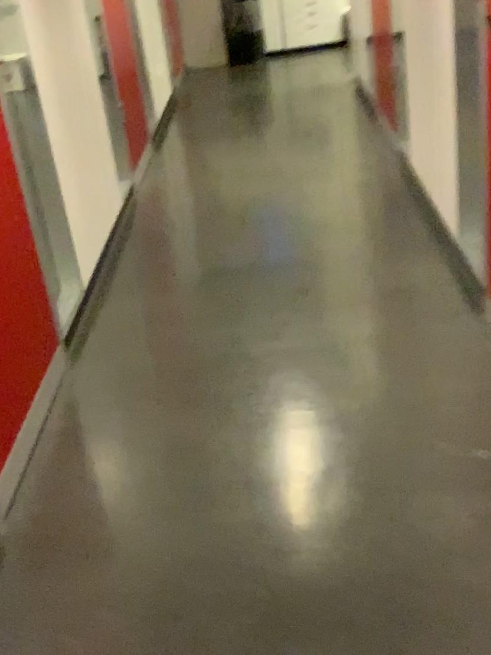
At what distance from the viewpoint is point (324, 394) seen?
9.60 feet

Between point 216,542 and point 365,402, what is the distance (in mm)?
751

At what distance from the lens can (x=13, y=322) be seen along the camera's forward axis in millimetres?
2715

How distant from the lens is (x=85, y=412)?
9.86 ft

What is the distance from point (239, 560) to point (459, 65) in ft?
7.28

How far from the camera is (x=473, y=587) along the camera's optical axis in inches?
79.8

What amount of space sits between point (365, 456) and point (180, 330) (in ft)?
3.82

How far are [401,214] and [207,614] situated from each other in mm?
2765

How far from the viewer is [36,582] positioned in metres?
2.25

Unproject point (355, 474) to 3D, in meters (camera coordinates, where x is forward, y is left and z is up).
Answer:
(2.49, -0.29, -0.39)

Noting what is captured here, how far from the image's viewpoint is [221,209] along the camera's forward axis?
4.85 meters

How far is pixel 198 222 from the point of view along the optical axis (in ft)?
15.4

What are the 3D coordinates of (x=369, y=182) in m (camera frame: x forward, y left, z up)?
(4.98, -0.64, 0.75)

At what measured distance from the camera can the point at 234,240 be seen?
4374mm

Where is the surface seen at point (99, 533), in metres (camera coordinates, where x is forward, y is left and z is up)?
(2.40, 0.37, -0.53)

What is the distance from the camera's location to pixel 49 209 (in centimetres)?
340
